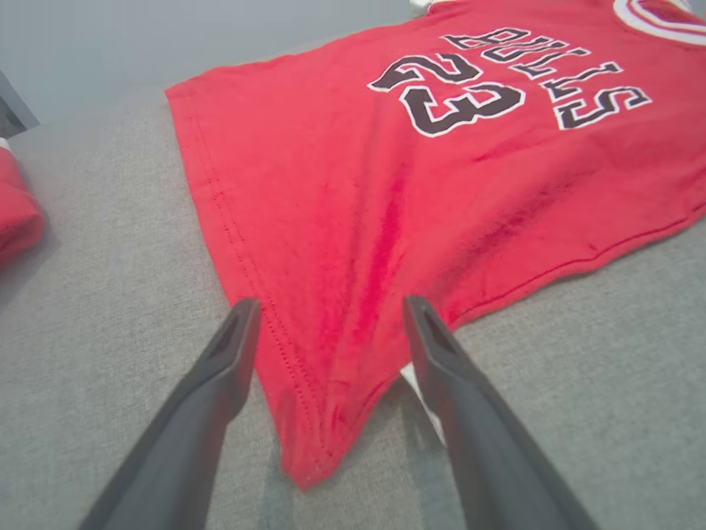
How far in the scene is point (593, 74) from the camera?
24.3 centimetres

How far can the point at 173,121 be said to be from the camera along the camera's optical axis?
0.277m

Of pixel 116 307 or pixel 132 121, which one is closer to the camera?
pixel 116 307

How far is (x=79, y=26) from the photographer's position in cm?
50.3

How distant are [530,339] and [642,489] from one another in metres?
0.062

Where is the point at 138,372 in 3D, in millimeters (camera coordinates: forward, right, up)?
(154, -94, -47)

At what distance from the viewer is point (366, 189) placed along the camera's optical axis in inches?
7.76

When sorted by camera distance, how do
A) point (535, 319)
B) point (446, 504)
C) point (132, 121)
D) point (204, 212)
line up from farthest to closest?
1. point (132, 121)
2. point (204, 212)
3. point (535, 319)
4. point (446, 504)

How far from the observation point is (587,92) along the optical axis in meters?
0.229

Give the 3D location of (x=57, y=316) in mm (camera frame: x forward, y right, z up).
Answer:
(174, -149, -26)

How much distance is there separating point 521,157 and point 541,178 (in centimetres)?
1.8

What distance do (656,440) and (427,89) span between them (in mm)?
220

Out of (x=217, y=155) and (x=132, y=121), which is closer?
(x=217, y=155)

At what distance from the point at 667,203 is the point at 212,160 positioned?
257 mm

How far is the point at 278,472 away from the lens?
0.438 ft

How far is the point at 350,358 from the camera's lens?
0.144 meters

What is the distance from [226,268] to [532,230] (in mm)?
149

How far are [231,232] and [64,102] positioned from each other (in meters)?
0.627

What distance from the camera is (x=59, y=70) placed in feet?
1.757

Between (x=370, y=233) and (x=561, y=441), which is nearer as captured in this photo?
(x=561, y=441)

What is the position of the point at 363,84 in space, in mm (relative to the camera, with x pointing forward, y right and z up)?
(267, 8, 135)

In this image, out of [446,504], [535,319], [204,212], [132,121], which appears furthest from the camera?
[132,121]

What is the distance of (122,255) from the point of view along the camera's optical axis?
191 millimetres
